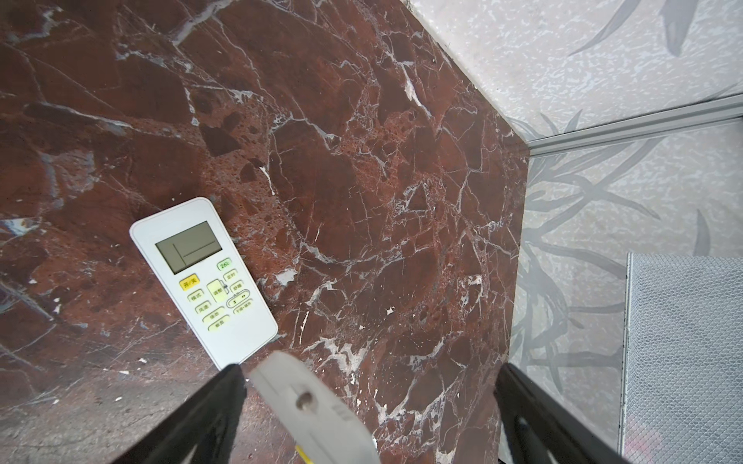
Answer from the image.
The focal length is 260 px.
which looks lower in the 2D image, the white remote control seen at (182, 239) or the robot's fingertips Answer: The robot's fingertips.
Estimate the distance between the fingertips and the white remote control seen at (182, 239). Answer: 18.1 cm.
